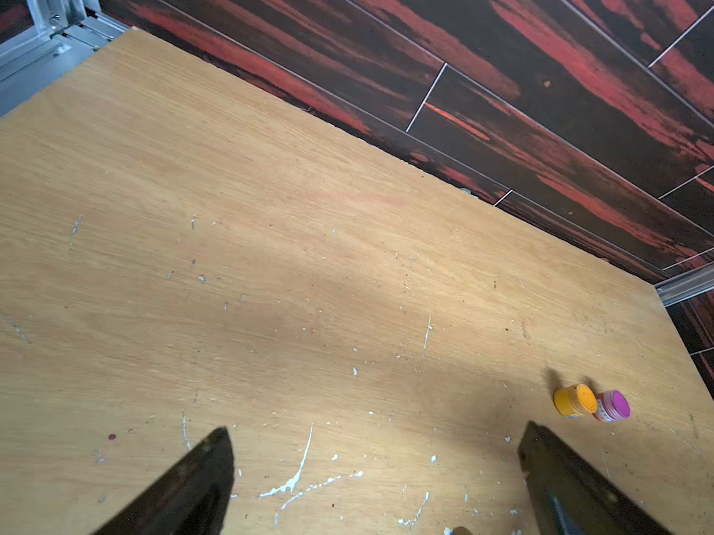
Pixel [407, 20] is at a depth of 359 millimetres.
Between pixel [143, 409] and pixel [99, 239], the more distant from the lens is pixel [99, 239].
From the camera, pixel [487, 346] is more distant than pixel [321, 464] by 130 millimetres.
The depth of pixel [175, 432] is 221 millimetres.
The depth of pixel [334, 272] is 339 millimetres.
